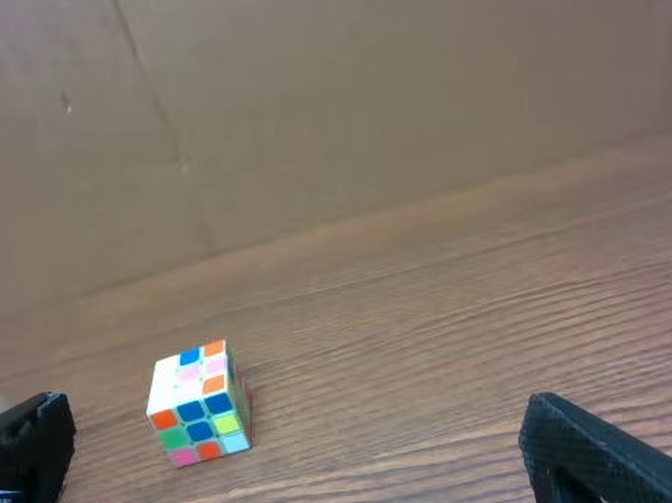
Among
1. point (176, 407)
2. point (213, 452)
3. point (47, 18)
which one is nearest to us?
point (176, 407)

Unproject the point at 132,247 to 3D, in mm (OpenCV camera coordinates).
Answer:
(-271, -5, 610)

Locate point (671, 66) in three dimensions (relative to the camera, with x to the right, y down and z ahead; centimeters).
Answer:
(39.4, -21.9, 59.6)

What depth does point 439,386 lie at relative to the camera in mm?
343

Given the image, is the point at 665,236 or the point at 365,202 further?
the point at 365,202

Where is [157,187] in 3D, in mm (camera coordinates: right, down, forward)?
(-226, -80, 580)

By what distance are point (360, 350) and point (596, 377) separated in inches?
6.50

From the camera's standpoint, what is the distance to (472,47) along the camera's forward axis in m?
0.557

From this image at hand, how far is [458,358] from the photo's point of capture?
0.363 metres

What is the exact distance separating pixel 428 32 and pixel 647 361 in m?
0.399

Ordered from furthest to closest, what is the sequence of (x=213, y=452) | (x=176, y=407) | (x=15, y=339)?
(x=15, y=339)
(x=213, y=452)
(x=176, y=407)

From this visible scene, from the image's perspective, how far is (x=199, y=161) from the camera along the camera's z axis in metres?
0.573

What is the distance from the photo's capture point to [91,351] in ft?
1.611

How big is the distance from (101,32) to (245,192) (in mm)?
241

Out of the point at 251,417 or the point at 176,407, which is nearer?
the point at 176,407

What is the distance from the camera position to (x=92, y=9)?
19.07 inches

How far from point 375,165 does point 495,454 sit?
39.3cm

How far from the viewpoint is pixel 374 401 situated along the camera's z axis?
1.129ft

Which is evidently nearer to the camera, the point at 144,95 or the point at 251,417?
the point at 251,417

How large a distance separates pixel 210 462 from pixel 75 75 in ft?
1.462

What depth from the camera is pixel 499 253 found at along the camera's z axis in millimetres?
474

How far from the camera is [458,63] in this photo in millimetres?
563

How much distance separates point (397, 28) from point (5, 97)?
45.5 centimetres
